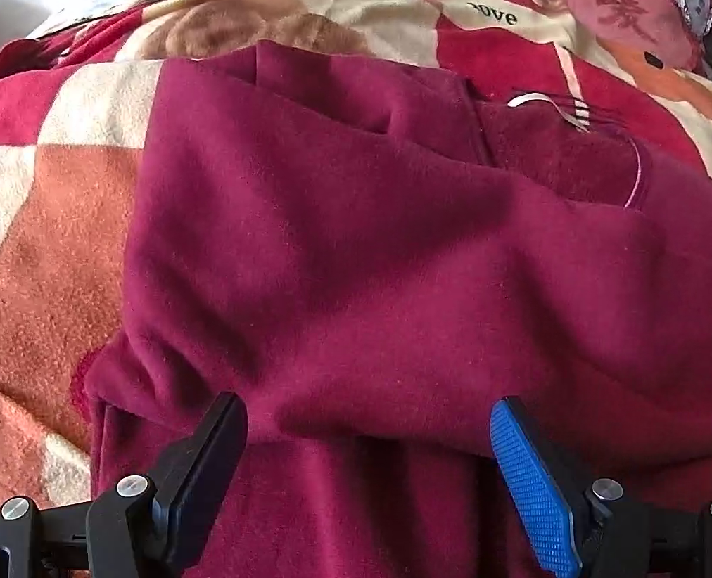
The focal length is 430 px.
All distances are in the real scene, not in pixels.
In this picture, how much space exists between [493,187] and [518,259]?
3.5 cm

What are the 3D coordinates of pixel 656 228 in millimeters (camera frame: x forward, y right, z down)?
(168, 143, -30)

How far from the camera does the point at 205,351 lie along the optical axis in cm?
14.2

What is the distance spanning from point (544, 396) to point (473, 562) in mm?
59

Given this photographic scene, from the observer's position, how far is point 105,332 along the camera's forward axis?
6.38 inches

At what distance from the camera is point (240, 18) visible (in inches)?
10.67

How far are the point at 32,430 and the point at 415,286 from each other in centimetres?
16.4

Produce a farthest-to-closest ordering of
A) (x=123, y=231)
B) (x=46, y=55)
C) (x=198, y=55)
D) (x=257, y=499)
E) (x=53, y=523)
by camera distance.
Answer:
(x=46, y=55), (x=198, y=55), (x=123, y=231), (x=257, y=499), (x=53, y=523)

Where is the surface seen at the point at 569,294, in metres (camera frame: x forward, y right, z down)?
(0.152, 0.082, 0.002)

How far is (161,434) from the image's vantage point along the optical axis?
0.445ft

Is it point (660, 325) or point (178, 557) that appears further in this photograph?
point (660, 325)

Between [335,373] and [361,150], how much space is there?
0.294ft

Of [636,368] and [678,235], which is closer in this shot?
[636,368]

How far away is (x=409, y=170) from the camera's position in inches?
6.77

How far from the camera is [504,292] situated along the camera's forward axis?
0.151 meters

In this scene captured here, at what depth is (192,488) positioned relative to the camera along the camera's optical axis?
2.98 inches

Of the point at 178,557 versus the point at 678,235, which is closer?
the point at 178,557

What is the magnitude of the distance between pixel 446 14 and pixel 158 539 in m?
0.435

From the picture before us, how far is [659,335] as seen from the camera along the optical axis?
144 mm

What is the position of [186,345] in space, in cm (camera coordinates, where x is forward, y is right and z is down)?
(14.2, -5.9, 1.9)

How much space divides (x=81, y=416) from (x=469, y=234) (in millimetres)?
172

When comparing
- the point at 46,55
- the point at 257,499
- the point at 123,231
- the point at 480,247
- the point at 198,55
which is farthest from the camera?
the point at 46,55

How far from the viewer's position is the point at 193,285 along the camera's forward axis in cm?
14.8
